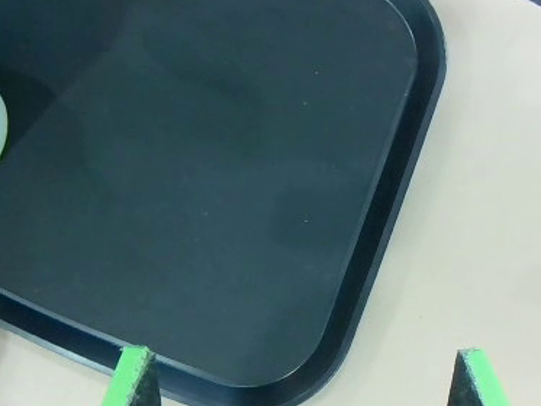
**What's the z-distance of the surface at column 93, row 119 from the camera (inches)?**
Roughly 11.1 inches.

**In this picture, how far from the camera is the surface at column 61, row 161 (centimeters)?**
Approximately 28.2 centimeters.

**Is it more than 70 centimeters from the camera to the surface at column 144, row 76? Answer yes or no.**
no

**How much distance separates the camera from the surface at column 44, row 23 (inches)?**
About 11.2 inches from the camera.

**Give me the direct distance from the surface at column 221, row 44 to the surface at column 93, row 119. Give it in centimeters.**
8.3 centimeters or so.

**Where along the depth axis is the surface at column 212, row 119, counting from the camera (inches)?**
About 11.2 inches.

